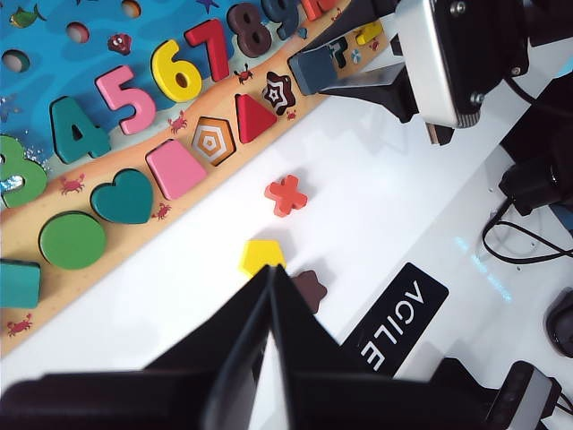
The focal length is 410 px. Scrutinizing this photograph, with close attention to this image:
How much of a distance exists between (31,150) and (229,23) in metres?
0.16

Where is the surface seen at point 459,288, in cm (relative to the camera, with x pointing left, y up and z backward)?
(-18.9, -8.3, -46.7)

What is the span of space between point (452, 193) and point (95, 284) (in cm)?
33.7

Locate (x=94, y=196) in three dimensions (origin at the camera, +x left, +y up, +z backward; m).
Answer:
(0.119, 0.012, -0.243)

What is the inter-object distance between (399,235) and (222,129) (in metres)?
0.19

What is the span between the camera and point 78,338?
240 millimetres

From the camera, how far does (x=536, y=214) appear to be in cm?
57.7

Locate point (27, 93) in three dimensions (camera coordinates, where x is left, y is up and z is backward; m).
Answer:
(0.146, 0.067, -0.223)

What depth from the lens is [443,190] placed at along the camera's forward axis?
16.28 inches

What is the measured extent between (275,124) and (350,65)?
112mm

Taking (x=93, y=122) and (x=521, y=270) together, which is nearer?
(x=93, y=122)

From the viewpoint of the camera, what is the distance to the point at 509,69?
0.24 m

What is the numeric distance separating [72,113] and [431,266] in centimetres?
37.2

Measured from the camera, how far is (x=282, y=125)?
332 millimetres

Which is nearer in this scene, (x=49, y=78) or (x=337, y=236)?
(x=49, y=78)

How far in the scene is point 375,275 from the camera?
35.0 centimetres

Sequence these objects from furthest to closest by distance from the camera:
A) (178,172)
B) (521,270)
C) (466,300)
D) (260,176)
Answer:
(521,270) > (466,300) > (260,176) > (178,172)

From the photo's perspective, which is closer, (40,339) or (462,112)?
(462,112)

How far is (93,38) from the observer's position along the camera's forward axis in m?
0.24

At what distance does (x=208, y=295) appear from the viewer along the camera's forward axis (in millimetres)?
280

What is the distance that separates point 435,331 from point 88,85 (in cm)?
39.0

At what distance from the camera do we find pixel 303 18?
345mm

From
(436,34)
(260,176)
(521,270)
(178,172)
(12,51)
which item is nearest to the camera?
(436,34)
